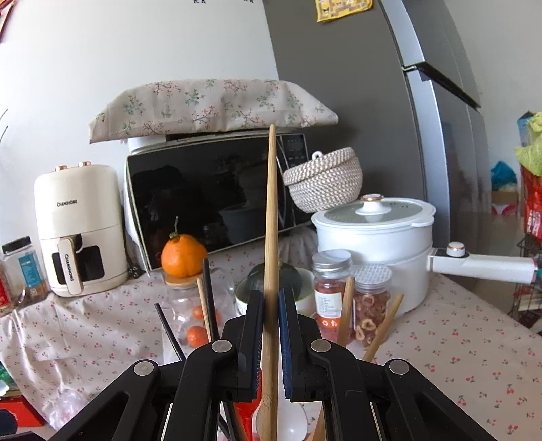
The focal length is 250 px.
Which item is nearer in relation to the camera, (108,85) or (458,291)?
(458,291)

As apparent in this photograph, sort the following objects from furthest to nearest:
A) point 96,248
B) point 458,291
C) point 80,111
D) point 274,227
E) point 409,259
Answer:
point 80,111 → point 96,248 → point 458,291 → point 409,259 → point 274,227

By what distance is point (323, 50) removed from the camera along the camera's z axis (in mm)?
684

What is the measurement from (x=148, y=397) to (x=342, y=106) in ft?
2.70

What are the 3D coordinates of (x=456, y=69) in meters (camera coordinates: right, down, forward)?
(0.680, -0.590, 0.606)

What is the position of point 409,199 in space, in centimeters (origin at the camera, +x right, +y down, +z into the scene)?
(28.7, -6.0, 47.4)

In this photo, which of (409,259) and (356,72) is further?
(356,72)

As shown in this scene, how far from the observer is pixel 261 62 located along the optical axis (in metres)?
0.88

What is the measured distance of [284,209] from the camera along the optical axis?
63.0 cm

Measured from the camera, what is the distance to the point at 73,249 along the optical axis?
15.06 inches

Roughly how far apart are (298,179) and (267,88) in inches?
10.32

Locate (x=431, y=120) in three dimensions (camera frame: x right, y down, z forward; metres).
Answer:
(0.389, -0.264, 0.490)

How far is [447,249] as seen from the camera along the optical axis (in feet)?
1.15

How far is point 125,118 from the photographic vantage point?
0.38 m

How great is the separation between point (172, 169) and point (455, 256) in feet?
1.81

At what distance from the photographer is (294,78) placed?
847 millimetres

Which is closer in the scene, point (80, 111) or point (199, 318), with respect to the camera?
point (199, 318)

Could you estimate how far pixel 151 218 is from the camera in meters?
0.47

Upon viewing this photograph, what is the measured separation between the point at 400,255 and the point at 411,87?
17.98 inches

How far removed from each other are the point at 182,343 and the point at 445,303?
500 millimetres

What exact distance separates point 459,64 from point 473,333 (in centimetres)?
100.7

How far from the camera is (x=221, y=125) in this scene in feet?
1.68

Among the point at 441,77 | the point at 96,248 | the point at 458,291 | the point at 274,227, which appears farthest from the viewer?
the point at 441,77
